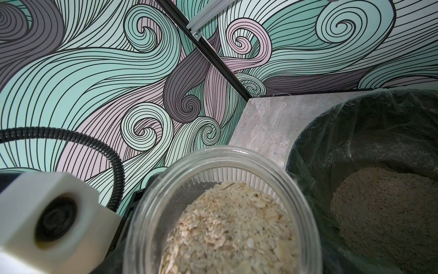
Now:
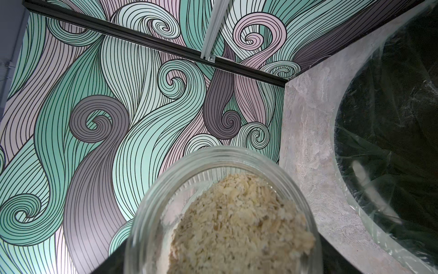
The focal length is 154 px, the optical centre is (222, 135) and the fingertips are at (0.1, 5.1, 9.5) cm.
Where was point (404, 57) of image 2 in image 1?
[349, 118]
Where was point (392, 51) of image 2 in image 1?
[346, 111]
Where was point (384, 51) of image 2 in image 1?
[342, 107]
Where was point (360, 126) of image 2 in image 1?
[306, 154]
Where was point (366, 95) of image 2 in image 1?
[319, 134]
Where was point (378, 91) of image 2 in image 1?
[326, 134]
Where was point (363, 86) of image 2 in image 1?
[320, 125]
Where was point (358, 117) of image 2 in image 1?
[308, 147]
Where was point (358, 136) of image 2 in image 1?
[303, 161]
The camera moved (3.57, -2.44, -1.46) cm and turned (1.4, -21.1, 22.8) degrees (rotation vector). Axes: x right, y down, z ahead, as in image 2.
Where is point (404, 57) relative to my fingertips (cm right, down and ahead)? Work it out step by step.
Same point in image 1: (349, 118)
Lens distortion: small
With the camera's turn undone = (349, 118) rotated by (-1.4, 21.1, -22.8) degrees = (460, 26)
Disparity in x = 460 - 404 = 56 px
Pixels from centre = 460 - 222 = 238 px
Depth = (focal length · move right - pixels from centre · move ahead) / disparity = (154 · 3.57 - 238 · (-1.46)) / 56 = (549.78 - (-347.48)) / 56 = 897.26 / 56 = 16.0 cm
Right of the camera ≈ 19.0 cm
Down from the camera ≈ -7.6 cm
Offset = (right, down, depth) - fingertips = (19.0, -7.6, 16.0) - (0.1, 5.1, 9.5) = (18.9, -12.7, 6.5) cm
Between the fingers? no
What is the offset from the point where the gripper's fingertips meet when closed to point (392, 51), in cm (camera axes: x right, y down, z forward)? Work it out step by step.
Same point in image 1: (346, 111)
Lens distortion: small
With the camera's turn undone = (346, 111) rotated by (-1.4, 21.1, -22.8) degrees = (449, 20)
Disparity in x = 449 - 392 = 57 px
Pixels from centre = 449 - 222 = 227 px
Depth = (focal length · move right - pixels from centre · move ahead) / disparity = (154 · 3.57 - 227 · (-1.46)) / 57 = (549.78 - (-331.42)) / 57 = 881.2 / 57 = 15.5 cm
Right of the camera ≈ 17.1 cm
Down from the camera ≈ -7.9 cm
Offset = (right, down, depth) - fingertips = (17.1, -7.9, 15.5) - (0.1, 5.1, 9.5) = (17.0, -13.0, 6.0) cm
Between the fingers? no
